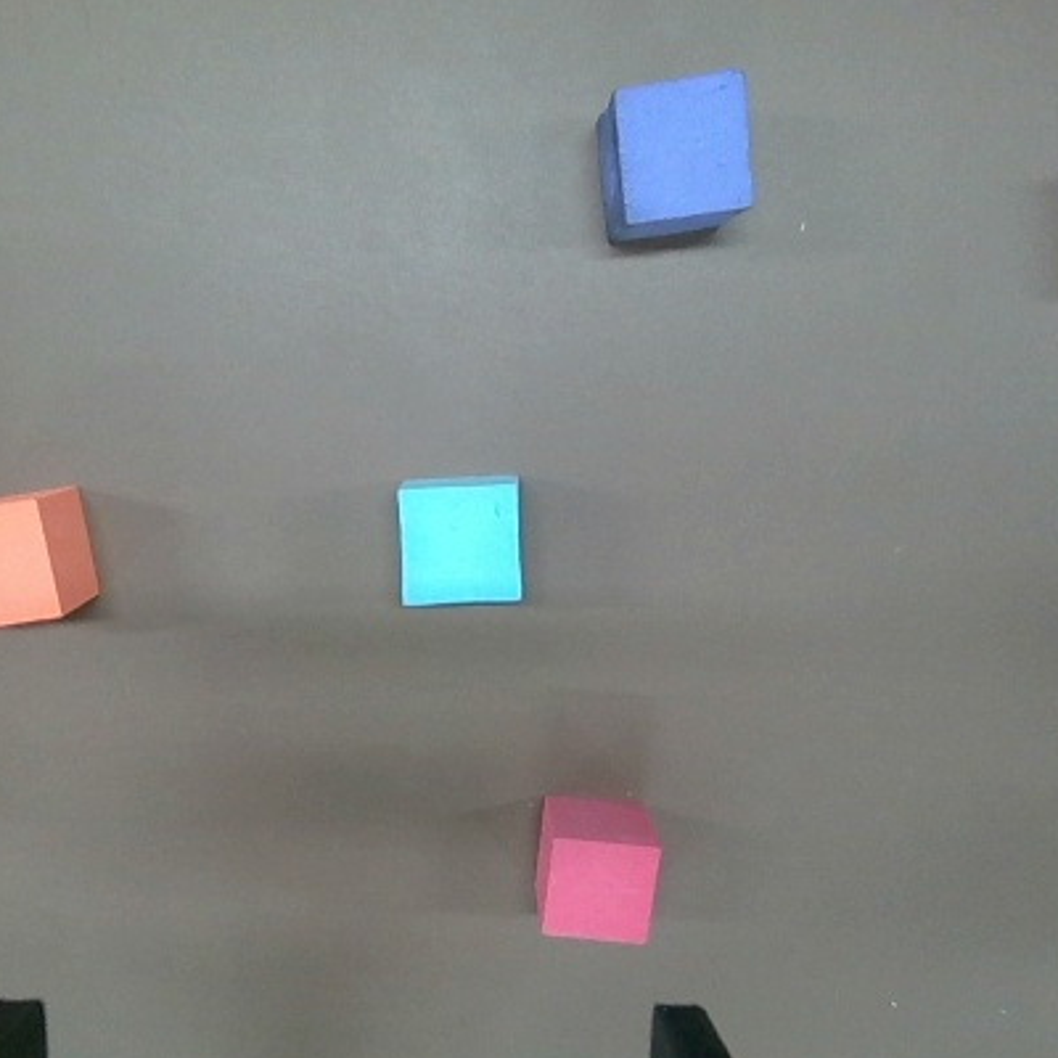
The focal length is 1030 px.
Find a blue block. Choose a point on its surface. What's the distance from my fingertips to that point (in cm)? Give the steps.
Where the fingertips would meet: pixel (354, 1028), depth ~ 16.4 cm
Blue block: pixel (458, 525), depth ~ 51.1 cm
Forward = object depth - fingertip depth = 51.1 - 16.4 = 34.7 cm
Right of the fingertips ~ 3.0 cm
Down from the fingertips ~ -12.0 cm
Total distance = sqrt(forward**2 + right**2 + down**2) = sqrt(34.7**2 + 3.0**2 + (-12.0)**2) = 36.8 cm
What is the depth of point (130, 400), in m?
0.560
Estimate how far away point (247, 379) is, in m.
0.554
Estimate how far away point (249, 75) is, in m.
0.515
